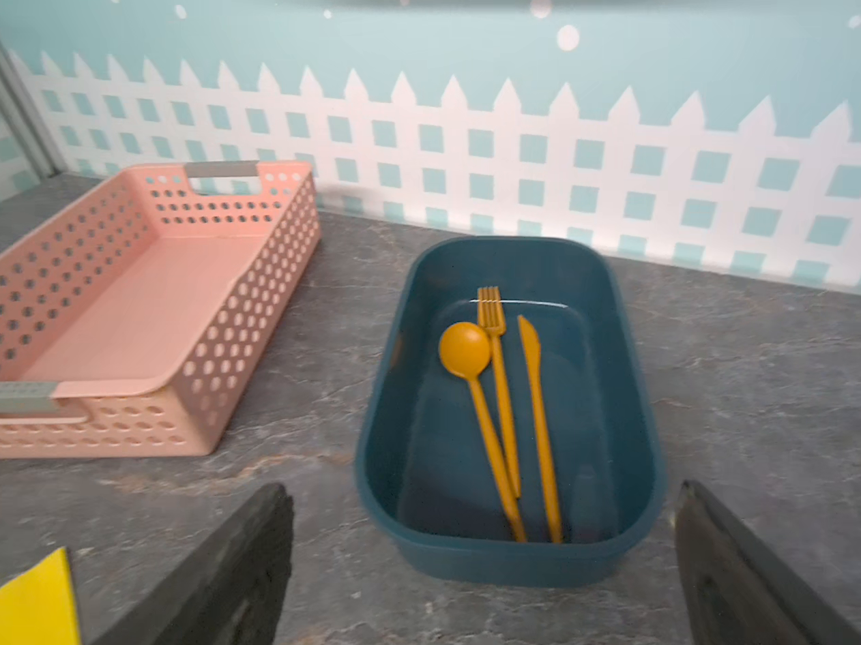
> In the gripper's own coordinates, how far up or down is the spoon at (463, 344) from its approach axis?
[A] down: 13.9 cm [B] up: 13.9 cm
A
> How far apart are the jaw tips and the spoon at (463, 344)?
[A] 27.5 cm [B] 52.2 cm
A
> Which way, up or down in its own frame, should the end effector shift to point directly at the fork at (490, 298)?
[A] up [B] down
B
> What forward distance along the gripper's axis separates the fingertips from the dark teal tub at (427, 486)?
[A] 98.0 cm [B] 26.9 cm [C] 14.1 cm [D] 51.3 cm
C
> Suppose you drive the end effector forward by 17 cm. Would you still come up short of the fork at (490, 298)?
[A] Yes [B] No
A
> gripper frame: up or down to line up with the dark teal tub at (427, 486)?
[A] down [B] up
A
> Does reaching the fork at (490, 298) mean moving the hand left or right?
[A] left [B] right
B
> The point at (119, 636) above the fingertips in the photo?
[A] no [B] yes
A
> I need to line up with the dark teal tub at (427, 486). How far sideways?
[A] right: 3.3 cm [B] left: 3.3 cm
B
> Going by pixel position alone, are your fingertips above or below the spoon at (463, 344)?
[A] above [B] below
B
